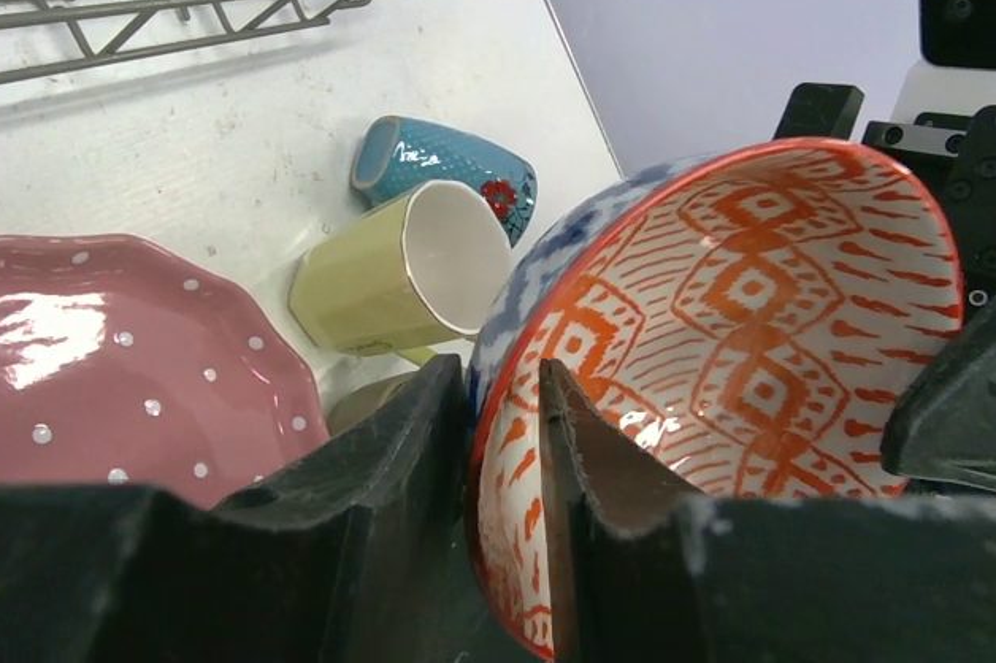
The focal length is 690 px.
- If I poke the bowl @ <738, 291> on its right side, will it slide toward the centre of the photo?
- Yes
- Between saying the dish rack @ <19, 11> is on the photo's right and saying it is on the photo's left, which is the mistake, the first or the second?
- The first
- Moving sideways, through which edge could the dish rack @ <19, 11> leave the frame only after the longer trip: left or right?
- Right
